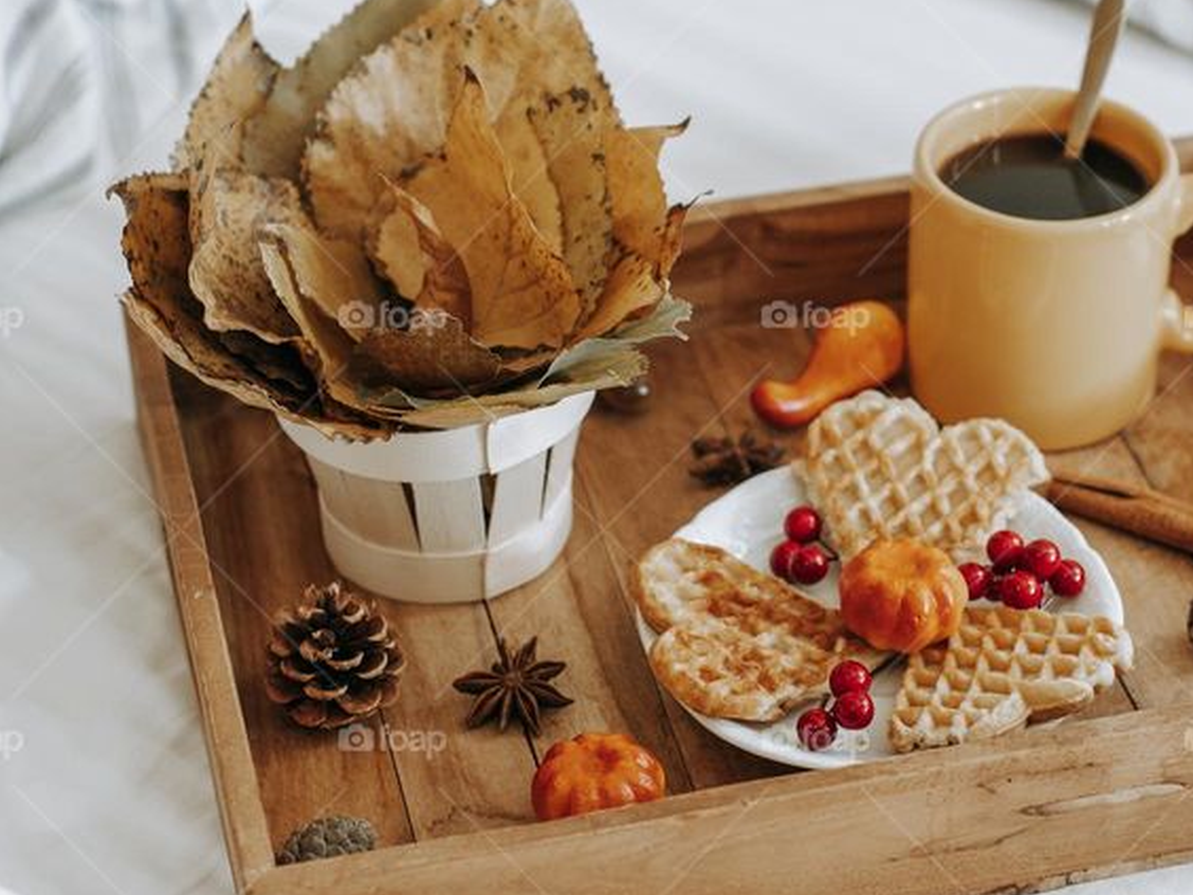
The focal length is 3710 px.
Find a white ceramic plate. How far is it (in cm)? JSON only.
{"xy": [758, 538], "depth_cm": 112.0}
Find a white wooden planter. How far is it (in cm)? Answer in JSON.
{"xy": [447, 502], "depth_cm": 107.3}
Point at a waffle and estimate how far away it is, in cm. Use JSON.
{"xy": [912, 472], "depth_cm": 110.9}
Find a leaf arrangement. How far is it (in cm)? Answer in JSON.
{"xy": [409, 216], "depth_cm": 106.3}
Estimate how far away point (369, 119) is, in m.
1.083
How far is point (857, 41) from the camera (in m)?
1.352
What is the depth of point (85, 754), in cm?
105.6
